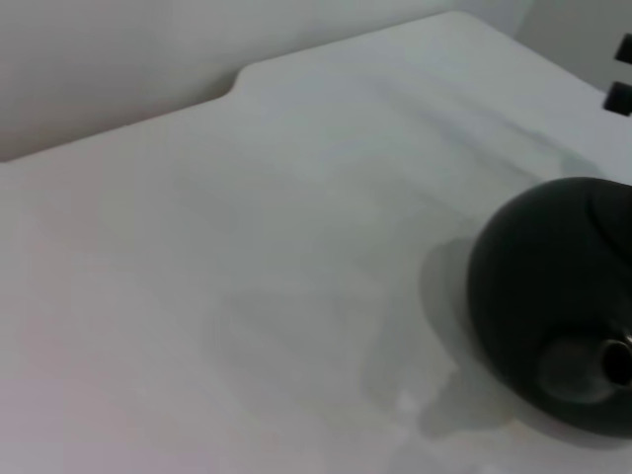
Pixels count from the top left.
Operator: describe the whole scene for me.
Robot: the view looks down at a mostly empty white surface with a pale wall along the top. a dark, rounded pot-like object with a stubby spout sits on the right, partly cut off by the frame, and casts soft shadows to its left. a couple of small black pieces poke in at the upper right edge.
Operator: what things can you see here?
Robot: a dark rounded pot with a short spout, a white tabletop, a pale wall behind it, and small black pieces at the upper right edge.
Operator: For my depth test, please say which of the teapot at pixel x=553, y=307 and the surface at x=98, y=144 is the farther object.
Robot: the surface at x=98, y=144
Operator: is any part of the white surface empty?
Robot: yes, most of it
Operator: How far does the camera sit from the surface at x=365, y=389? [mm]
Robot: ~271 mm
